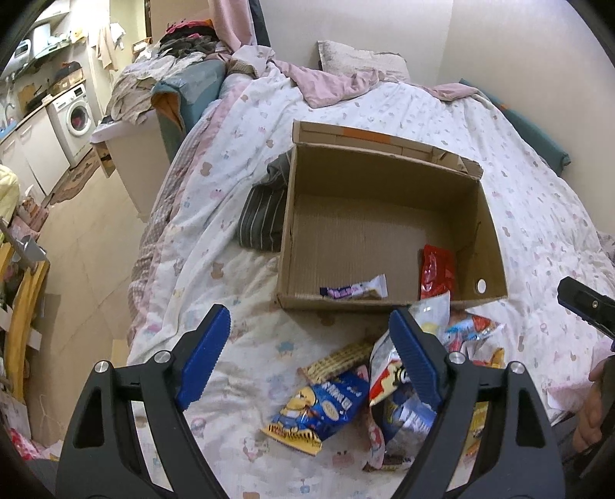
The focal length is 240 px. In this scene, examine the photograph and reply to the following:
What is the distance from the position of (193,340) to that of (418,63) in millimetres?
1997

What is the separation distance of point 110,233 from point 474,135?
5.832 feet

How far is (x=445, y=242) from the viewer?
1.145 feet

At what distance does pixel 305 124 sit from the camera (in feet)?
1.359

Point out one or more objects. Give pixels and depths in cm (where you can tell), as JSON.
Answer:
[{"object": "open cardboard box", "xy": [488, 215], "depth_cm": 26.3}, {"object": "red packet", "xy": [436, 271], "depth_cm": 32.2}, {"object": "pillow", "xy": [361, 63], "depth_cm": 112.2}, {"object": "washing machine", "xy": [77, 115]}, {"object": "striped grey garment", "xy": [265, 207], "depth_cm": 33.7}, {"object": "small purple-and-white bar", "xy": [356, 291], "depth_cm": 29.3}]

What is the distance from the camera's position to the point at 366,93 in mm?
763

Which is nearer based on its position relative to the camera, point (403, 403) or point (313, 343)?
point (403, 403)

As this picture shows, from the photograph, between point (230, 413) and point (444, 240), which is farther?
point (444, 240)

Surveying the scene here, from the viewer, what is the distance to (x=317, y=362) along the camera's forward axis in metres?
0.238

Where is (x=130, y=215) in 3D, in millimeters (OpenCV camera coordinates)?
(-966, -168, 1007)

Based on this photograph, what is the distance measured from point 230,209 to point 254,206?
6.3 cm

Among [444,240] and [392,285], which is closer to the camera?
[392,285]

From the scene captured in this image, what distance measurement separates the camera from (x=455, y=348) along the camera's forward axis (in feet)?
0.622

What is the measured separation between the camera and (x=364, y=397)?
0.180 m

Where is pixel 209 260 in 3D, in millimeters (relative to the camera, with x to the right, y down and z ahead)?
(-142, 20, 317)

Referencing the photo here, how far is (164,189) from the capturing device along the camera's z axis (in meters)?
0.396

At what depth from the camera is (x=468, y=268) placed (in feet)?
0.997

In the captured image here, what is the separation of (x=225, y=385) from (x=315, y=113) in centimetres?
72.1
